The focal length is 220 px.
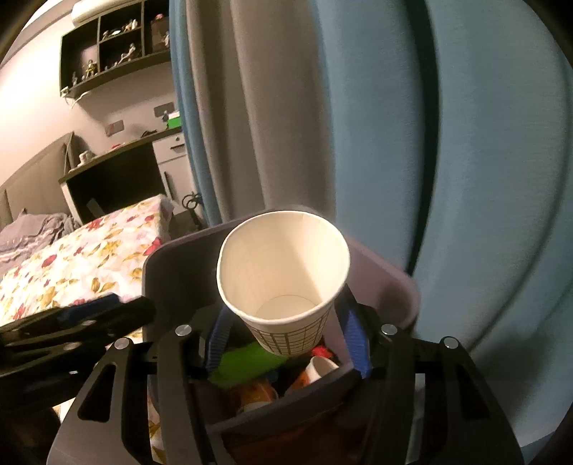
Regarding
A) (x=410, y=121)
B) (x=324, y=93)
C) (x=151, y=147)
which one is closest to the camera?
(x=410, y=121)

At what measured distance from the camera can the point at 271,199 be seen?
355 mm

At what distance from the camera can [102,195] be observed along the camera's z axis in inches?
48.75

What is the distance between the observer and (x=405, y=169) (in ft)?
0.486

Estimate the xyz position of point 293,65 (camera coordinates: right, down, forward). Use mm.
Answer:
(12, -211, 218)

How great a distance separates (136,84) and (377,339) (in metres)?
2.091

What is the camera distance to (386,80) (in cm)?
12.3

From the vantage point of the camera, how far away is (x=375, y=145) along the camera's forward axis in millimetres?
165

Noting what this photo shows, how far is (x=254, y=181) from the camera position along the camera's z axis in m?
0.391

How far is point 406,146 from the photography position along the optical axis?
5.48 inches

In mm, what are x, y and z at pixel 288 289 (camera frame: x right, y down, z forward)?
(3, 39, 154)

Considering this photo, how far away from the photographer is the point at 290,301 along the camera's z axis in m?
0.152

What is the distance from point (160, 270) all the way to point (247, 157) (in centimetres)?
23.5

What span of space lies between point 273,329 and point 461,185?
0.414 feet

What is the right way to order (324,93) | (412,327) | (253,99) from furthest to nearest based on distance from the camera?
(253,99)
(324,93)
(412,327)

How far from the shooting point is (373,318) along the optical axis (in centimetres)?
8.9

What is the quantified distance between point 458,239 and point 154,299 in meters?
0.272

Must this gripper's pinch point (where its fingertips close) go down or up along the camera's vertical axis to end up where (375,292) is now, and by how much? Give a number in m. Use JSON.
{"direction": "down", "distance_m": 0.024}

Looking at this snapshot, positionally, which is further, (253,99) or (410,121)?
(253,99)

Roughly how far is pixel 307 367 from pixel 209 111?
44.4 centimetres

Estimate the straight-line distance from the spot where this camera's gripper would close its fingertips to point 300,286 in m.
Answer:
0.024

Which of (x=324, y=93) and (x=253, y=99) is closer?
(x=324, y=93)

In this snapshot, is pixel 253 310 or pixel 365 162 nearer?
pixel 253 310

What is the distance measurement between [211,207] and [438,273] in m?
0.533

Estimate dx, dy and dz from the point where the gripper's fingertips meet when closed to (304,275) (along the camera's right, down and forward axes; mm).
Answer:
(12, -9, 16)

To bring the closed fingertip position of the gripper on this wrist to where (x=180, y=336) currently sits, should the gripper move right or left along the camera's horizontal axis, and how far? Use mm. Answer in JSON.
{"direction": "left", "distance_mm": 41}

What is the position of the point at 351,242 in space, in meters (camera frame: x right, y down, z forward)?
(0.074, 0.009, 0.237)
